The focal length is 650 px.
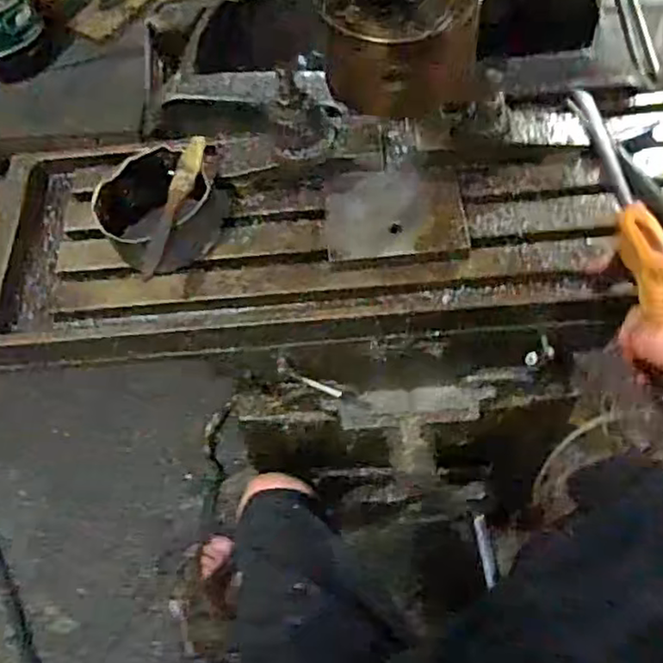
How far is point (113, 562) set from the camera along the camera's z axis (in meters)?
1.334

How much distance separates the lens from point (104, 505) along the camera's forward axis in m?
1.358

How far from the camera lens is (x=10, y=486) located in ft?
4.712

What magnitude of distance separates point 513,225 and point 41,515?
3.944ft

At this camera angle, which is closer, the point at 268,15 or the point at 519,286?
the point at 519,286

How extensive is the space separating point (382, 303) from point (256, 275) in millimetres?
122

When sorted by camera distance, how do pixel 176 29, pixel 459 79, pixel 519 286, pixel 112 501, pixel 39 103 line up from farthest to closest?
pixel 39 103
pixel 112 501
pixel 176 29
pixel 519 286
pixel 459 79

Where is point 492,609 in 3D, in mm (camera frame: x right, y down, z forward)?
(168, 290, 680)

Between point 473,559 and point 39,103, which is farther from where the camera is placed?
point 39,103

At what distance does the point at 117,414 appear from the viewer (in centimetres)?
137.7

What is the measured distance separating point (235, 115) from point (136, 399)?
0.832 meters

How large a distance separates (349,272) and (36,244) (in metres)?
0.330

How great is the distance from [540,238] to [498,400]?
208 mm

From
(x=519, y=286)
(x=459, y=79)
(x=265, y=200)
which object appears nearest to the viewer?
(x=459, y=79)

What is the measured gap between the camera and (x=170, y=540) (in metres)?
1.217

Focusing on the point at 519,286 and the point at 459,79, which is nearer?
the point at 459,79

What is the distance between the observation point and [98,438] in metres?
1.379

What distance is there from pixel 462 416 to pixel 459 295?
0.173 metres

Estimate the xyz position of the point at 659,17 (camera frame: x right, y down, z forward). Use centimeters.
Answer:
(90.1, -86.2, 174.8)

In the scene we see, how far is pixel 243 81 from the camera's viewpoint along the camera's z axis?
27.57 inches

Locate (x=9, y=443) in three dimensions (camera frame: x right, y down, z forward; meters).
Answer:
(-0.723, 0.249, 1.460)

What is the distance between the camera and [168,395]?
4.599 feet

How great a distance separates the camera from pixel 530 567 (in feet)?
2.227
